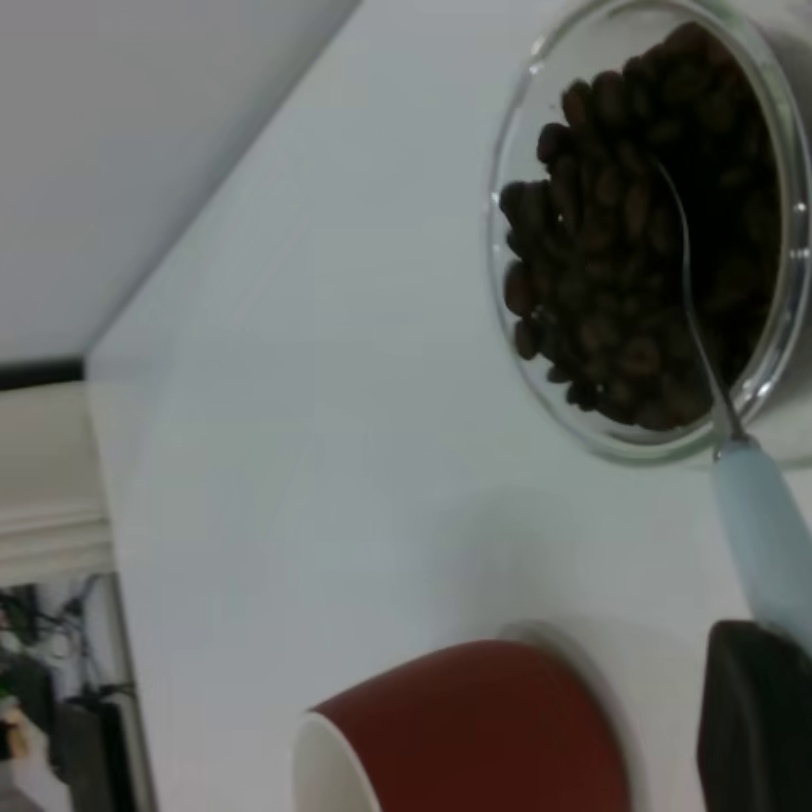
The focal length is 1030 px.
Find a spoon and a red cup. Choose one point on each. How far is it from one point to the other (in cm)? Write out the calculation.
Spoon: pixel (789, 587), depth ≈ 12.5 cm
Red cup: pixel (477, 726), depth ≈ 31.0 cm
Gap in the image plane ≈ 7.7 cm
Depth gap = 31.0 − 12.5 = 18.5 cm
Total distance = √(gap in the image plane² + depth gap²) = √(7.7² + 18.5²) = 20.0 cm
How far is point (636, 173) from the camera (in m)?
0.189
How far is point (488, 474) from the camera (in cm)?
37.5
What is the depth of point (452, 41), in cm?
36.7
